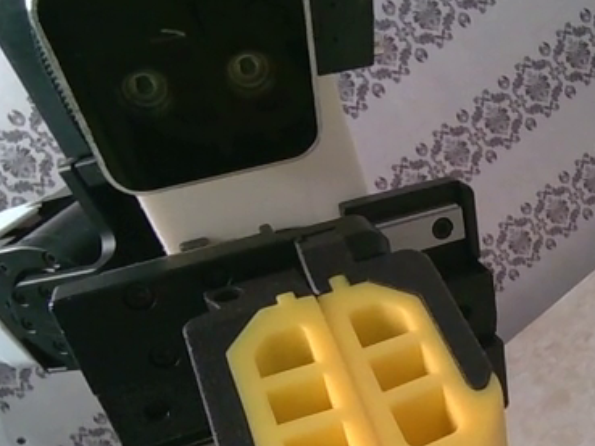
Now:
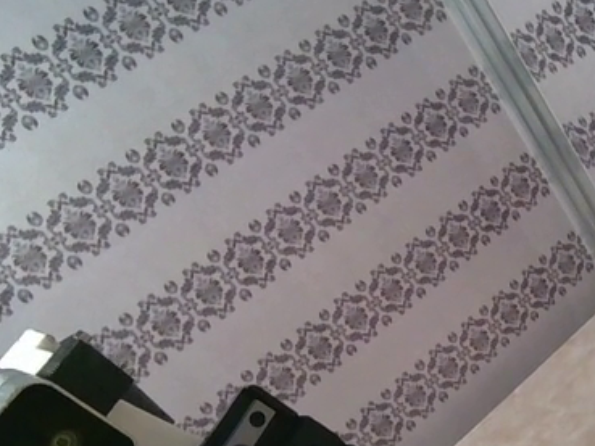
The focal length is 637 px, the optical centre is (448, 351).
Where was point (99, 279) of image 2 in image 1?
hidden
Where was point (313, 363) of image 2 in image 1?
hidden
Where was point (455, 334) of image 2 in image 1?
[567, 173]
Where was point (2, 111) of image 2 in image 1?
out of view
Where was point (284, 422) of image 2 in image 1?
moved
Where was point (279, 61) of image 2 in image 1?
out of view
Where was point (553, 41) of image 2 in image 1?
out of view
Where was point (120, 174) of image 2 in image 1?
out of view
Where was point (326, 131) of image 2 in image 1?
out of view
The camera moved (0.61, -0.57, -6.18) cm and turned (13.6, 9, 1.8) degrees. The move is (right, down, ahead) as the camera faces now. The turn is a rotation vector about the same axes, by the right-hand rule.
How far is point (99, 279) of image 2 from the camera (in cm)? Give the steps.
In image 1: hidden, so can't triangulate
Estimated depth ≈ 69.0 cm
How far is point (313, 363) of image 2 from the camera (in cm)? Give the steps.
In image 1: hidden, so can't triangulate
Estimated depth ≈ 79.6 cm
